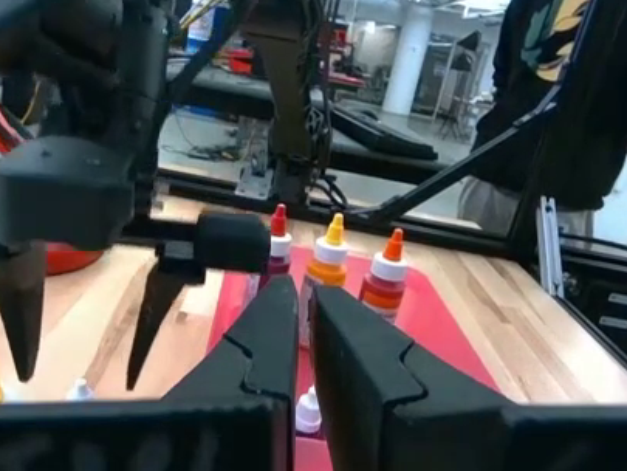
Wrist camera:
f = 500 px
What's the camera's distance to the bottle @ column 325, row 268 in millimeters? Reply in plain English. The camera is 455 millimetres from the bottle @ column 325, row 268.
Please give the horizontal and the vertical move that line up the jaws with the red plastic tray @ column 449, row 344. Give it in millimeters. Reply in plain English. That's 172 millimetres to the right and 234 millimetres down.
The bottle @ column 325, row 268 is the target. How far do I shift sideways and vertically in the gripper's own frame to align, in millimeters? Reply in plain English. The sideways and vertical offset from the gripper's axis to the bottle @ column 325, row 268 is 46 millimetres to the right and 148 millimetres down.
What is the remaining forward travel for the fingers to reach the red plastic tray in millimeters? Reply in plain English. 321 millimetres in the pointing direction.
